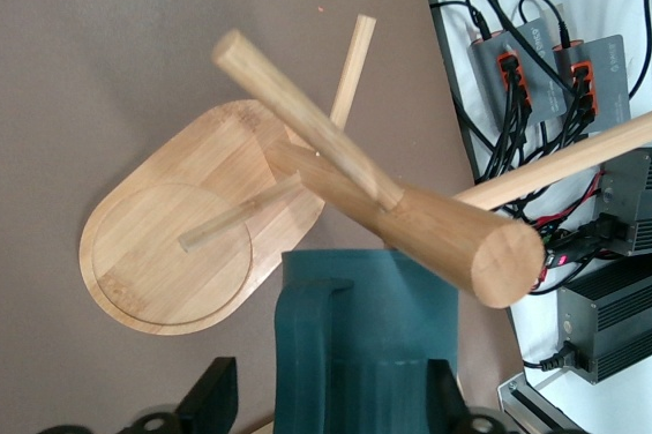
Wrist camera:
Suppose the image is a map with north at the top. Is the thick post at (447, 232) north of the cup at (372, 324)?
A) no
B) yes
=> B
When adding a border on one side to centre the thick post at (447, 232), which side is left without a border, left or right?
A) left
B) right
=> A
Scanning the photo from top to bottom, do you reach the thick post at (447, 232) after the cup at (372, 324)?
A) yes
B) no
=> B
